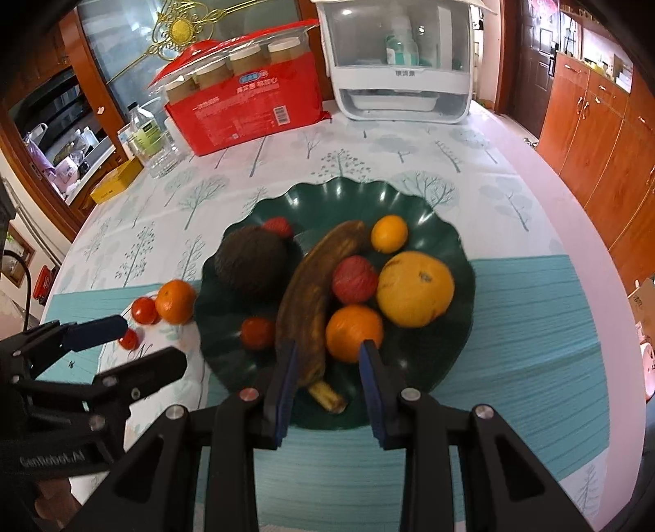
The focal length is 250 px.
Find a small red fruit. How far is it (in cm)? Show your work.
Pixel: (355, 276)
Endpoints: (334, 292), (374, 268)
Size in the image = sqrt((374 - 334)^2 + (292 - 268)^2) = 47 px
Actual size ≈ 3.2 cm
Depth = focal length * actual size / size in the image = 250 * 3.2 / 47 = 17.0 cm
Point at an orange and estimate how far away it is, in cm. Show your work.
Pixel: (353, 324)
Endpoints: (354, 304), (354, 362)
Size in the image = 362 - 304 = 58 px
Actual size ≈ 3.9 cm
Depth = focal length * actual size / size in the image = 250 * 3.9 / 58 = 16.8 cm
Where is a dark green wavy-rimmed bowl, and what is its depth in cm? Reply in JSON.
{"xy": [426, 351], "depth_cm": 15.8}
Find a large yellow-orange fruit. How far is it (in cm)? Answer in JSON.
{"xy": [417, 285], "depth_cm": 15.1}
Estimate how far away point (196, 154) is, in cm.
43.0
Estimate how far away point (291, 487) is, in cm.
13.7
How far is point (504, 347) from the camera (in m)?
0.164
